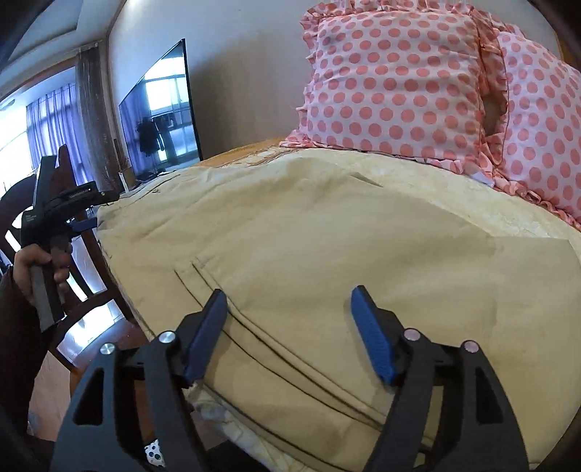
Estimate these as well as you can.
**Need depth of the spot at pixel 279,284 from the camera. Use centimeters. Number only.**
12.7

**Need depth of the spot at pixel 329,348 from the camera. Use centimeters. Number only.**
9.4

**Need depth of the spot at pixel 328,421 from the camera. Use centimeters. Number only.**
6.7

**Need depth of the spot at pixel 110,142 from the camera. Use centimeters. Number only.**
192.2

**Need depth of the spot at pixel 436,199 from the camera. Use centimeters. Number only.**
22.4

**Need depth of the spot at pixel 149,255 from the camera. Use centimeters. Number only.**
16.7

